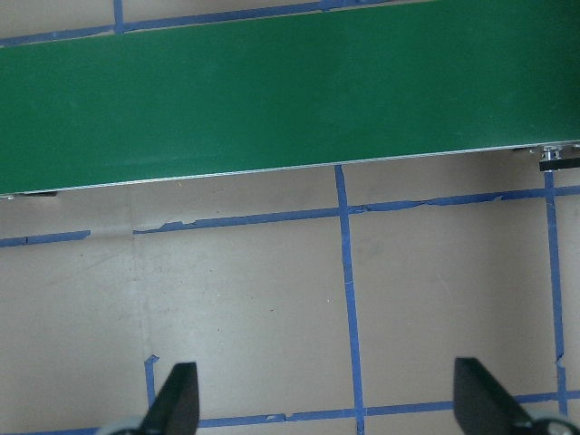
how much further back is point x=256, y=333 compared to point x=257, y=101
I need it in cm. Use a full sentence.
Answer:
Seen from the camera, point x=256, y=333 lies further off than point x=257, y=101 by about 8.2 centimetres.
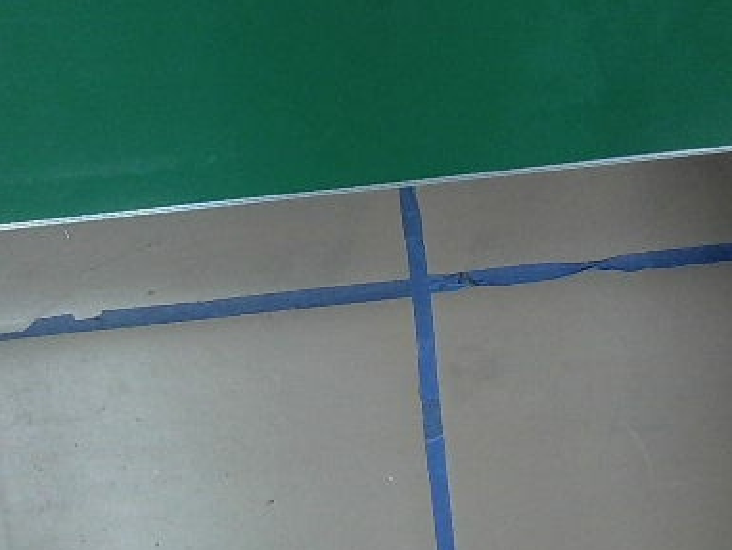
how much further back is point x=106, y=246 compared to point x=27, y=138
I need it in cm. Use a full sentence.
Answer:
Seen from the camera, point x=106, y=246 lies further off than point x=27, y=138 by about 7.5 centimetres.
